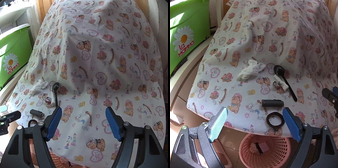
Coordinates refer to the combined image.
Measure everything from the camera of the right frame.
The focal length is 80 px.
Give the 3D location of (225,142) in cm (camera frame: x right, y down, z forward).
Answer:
(-20.2, 41.2, 42.4)

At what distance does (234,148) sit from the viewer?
40.5cm

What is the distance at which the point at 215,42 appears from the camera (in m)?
0.250

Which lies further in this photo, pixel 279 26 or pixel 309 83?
pixel 309 83

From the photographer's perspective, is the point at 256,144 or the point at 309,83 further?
the point at 256,144

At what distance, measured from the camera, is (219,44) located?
24.2 centimetres

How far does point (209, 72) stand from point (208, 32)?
0.998 feet

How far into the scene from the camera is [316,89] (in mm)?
205

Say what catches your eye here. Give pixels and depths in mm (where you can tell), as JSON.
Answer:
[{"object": "crumpled white tissue", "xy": [252, 70], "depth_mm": 200}, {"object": "black ring", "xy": [275, 120]}, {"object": "teddy-bear print cloth", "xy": [294, 42], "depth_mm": 181}, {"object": "white shelf", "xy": [189, 67], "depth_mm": 225}, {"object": "dark cylinder", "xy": [272, 103], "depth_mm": 165}, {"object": "pink mesh waste basket", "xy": [279, 159]}]

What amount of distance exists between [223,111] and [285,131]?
13.3 cm

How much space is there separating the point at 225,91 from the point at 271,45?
0.588 feet

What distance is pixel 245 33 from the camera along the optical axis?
206 mm

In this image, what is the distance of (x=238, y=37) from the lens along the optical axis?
221 millimetres

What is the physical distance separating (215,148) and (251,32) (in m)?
0.633

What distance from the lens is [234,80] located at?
0.207 meters

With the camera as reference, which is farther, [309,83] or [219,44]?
[219,44]

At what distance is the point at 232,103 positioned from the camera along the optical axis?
17.0cm

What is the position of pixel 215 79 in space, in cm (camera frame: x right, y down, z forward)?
(-10.7, -1.3, 20.5)
